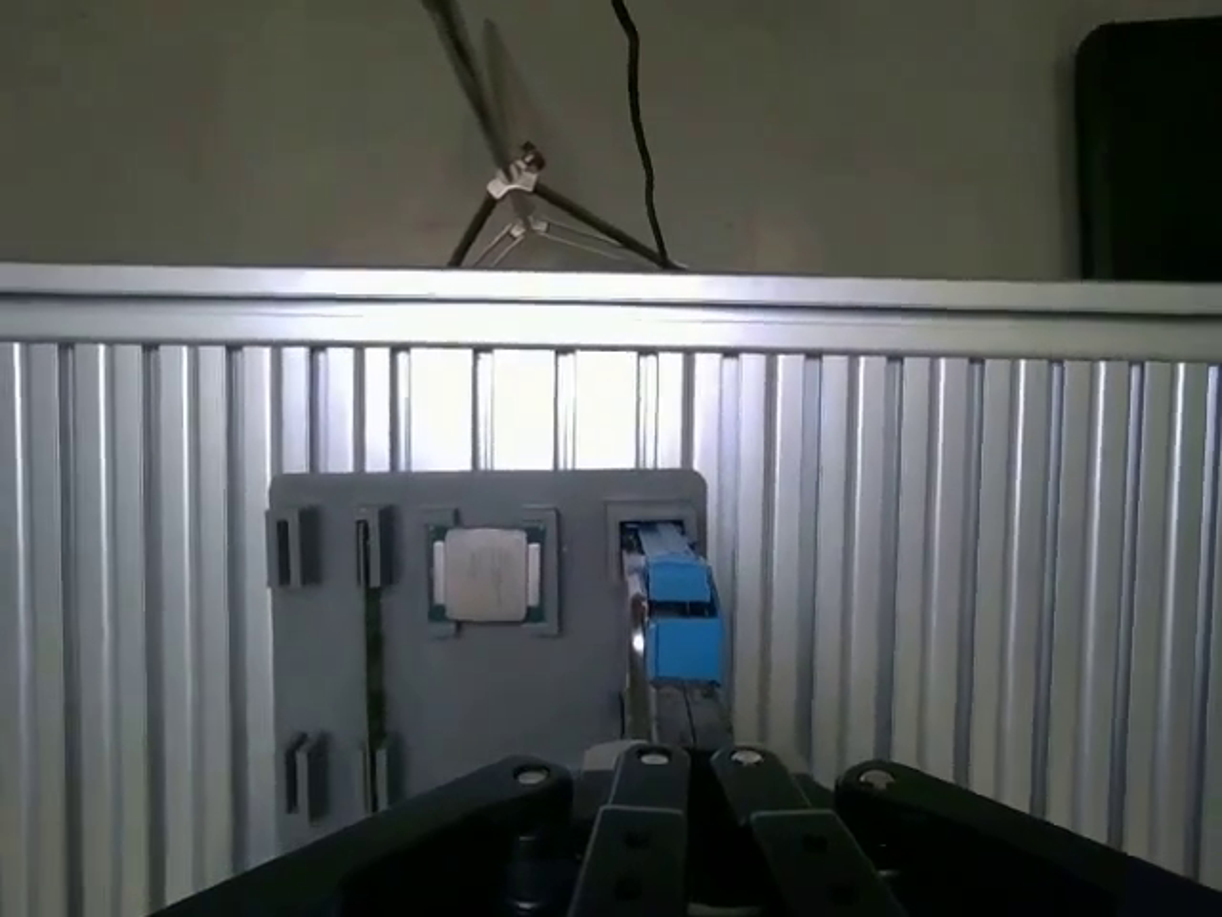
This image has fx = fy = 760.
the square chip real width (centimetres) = 5.0
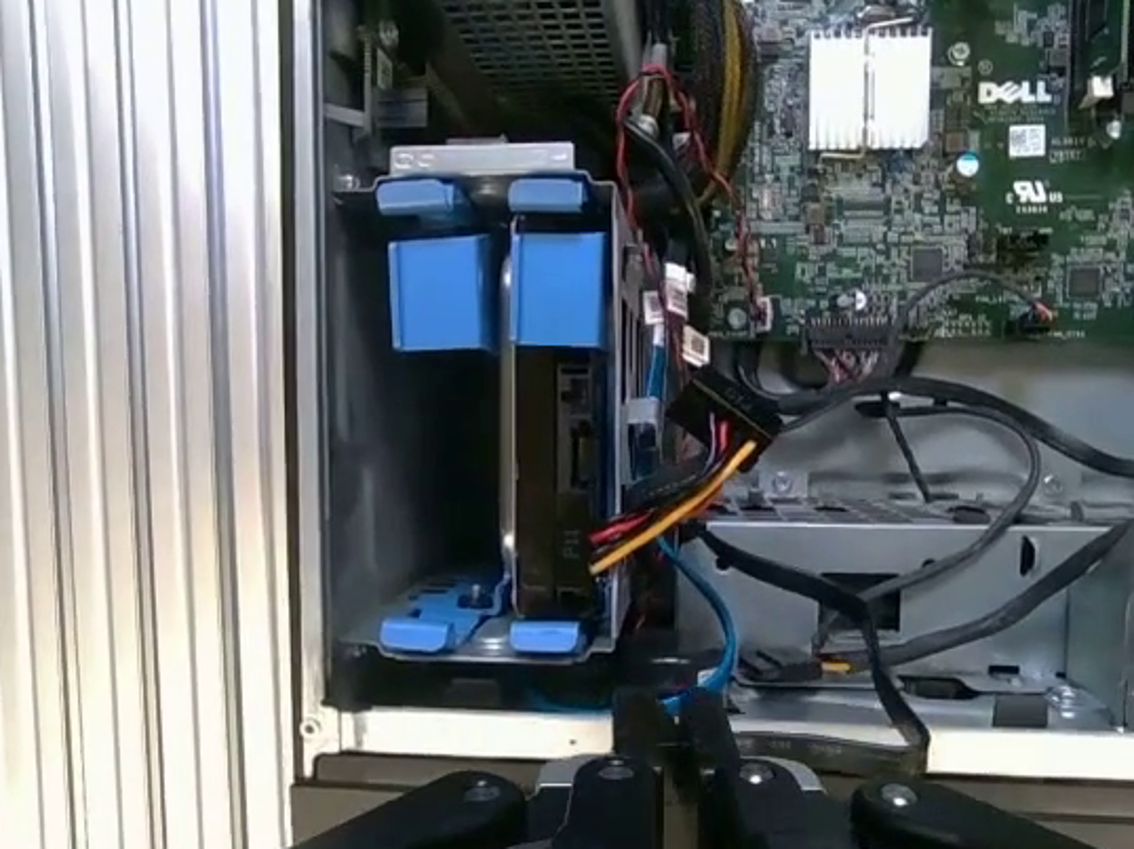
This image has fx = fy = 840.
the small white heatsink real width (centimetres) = 4.5
